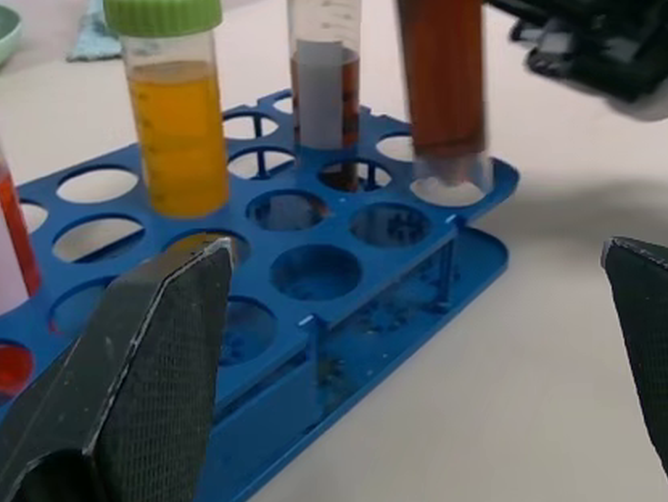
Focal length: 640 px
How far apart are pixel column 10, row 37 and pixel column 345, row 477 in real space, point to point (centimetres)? 43.0 centimetres
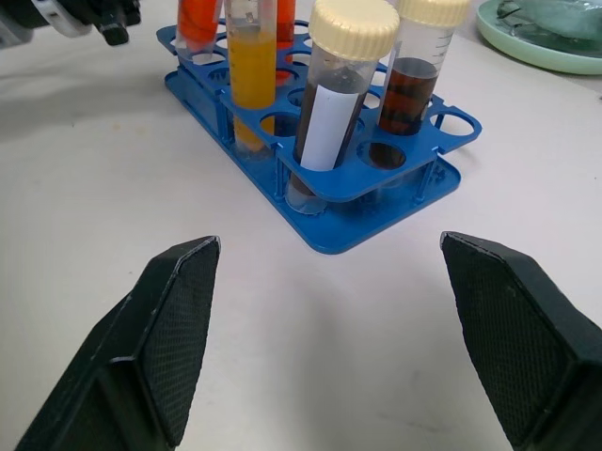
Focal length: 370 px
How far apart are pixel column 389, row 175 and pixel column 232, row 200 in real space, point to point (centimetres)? 10.5 centimetres
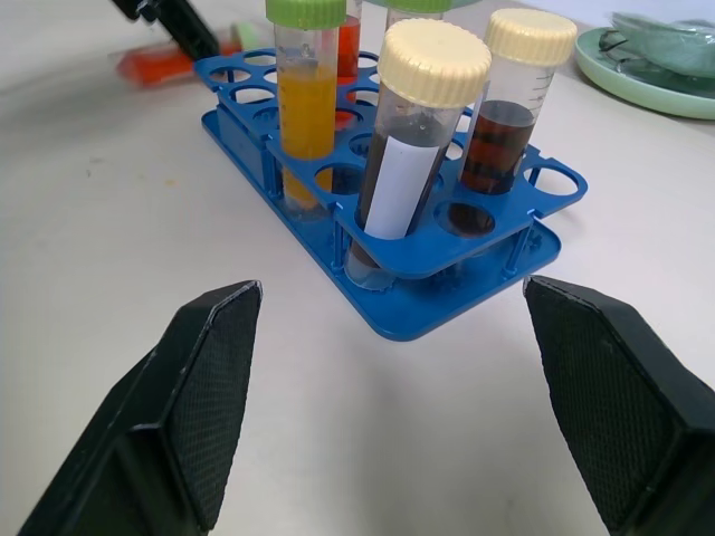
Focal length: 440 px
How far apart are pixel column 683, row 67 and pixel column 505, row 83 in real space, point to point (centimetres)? 35.4 centimetres
